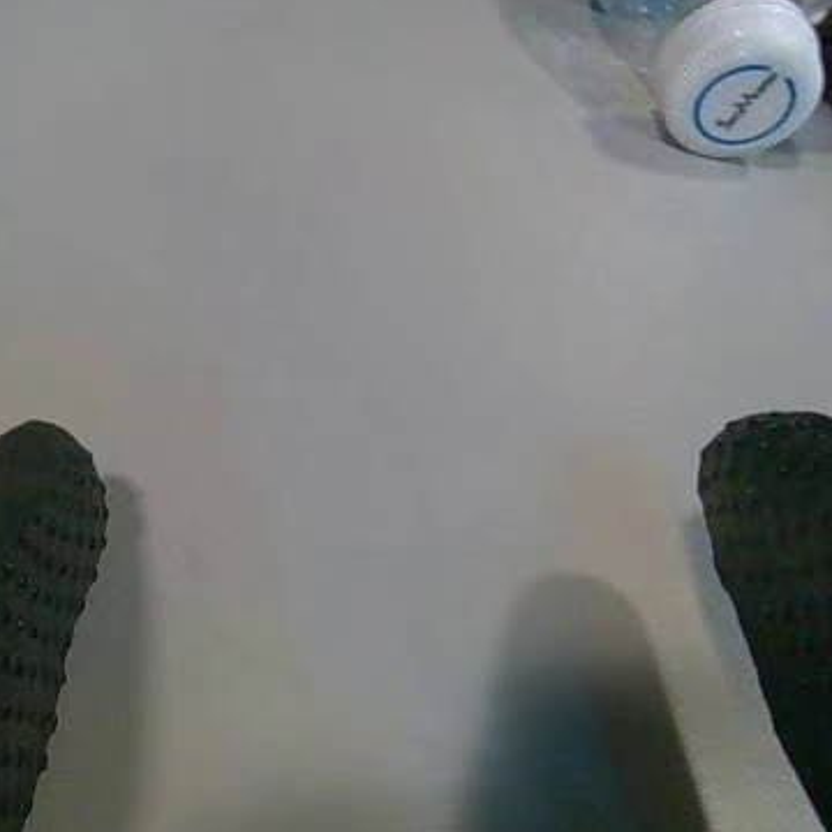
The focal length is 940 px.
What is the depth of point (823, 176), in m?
0.19
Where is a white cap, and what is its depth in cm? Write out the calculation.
Pixel: (738, 72)
Endpoints: (716, 1), (762, 149)
Apparent size = √((762 - 716)² + (149 - 1)²) = 155 px
Actual size ≈ 3.2 cm
Distance = focal length × actual size / apparent size = 940 × 3.2 / 155 = 19.4 cm
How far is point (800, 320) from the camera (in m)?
0.15
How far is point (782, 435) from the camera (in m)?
0.08
